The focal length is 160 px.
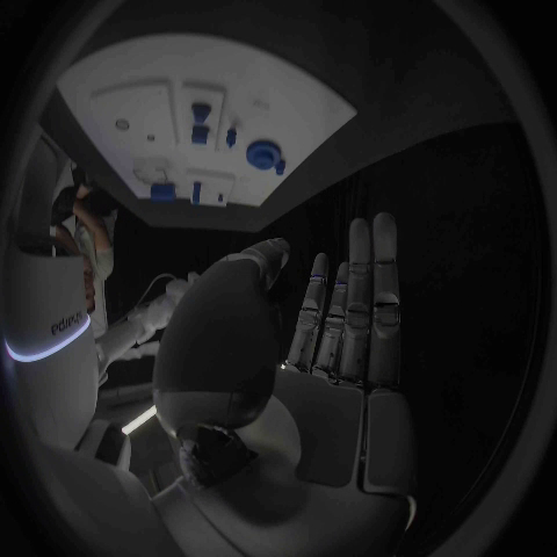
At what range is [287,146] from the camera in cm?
23.0

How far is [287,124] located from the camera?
7.26 inches

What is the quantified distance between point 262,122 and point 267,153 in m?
0.051

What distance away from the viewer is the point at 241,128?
0.187 meters

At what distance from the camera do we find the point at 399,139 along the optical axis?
6.57 inches

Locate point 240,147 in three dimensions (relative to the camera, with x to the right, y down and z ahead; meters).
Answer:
(-0.069, -0.179, 0.229)

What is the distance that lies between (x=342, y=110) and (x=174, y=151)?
27.0 centimetres

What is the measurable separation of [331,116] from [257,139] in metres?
0.117

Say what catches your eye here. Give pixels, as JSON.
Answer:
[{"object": "board", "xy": [139, 94]}]

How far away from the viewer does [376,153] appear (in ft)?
0.698

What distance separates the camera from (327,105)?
14.6 cm

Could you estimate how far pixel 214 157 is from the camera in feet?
0.793

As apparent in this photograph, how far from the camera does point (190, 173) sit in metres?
0.271

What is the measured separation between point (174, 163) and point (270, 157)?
0.190m

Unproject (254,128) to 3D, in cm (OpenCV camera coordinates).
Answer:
(-3.9, -17.6, 19.0)
